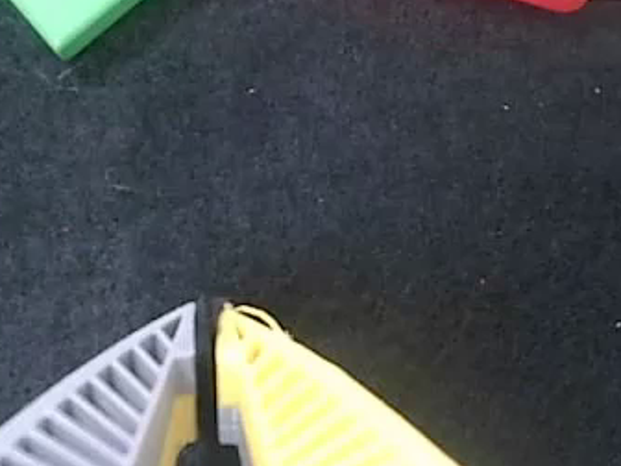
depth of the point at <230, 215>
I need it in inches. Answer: around 5.2 inches
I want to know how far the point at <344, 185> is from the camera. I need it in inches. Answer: around 5.3 inches
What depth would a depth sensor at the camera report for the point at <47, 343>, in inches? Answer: around 5.1 inches
